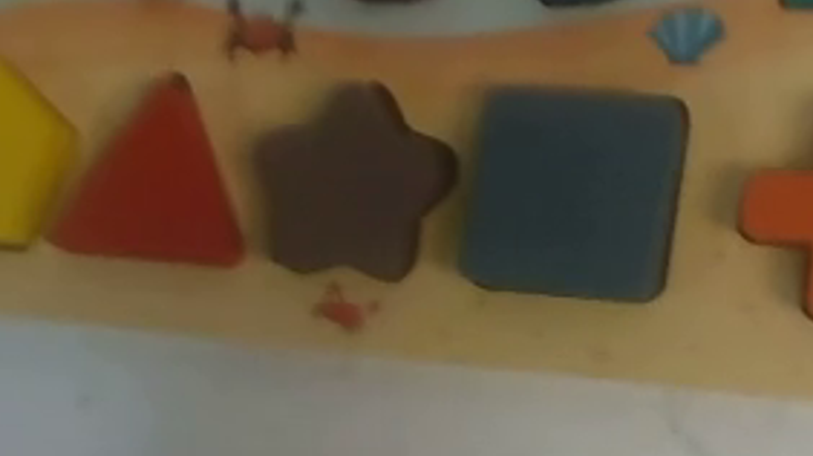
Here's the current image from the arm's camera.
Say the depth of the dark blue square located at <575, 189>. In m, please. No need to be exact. 0.28 meters
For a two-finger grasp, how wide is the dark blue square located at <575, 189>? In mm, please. 34 millimeters
